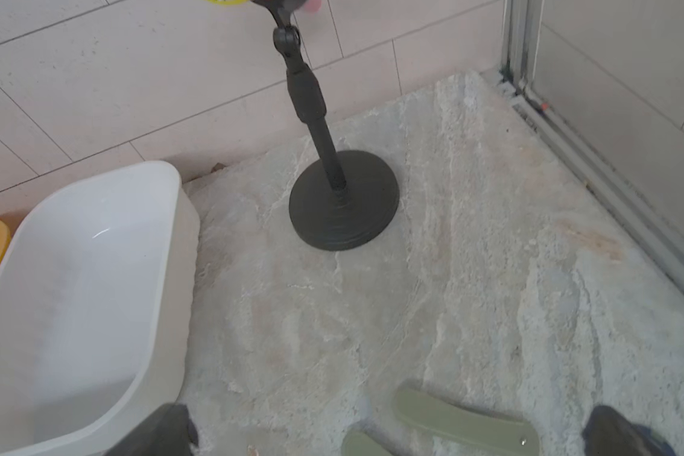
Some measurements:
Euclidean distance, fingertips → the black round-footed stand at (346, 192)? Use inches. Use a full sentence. The straight-line distance between the gripper tips and the black round-footed stand at (346, 192) is 12.9 in.
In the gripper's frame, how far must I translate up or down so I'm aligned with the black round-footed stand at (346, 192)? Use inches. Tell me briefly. Go 4.1 in down.
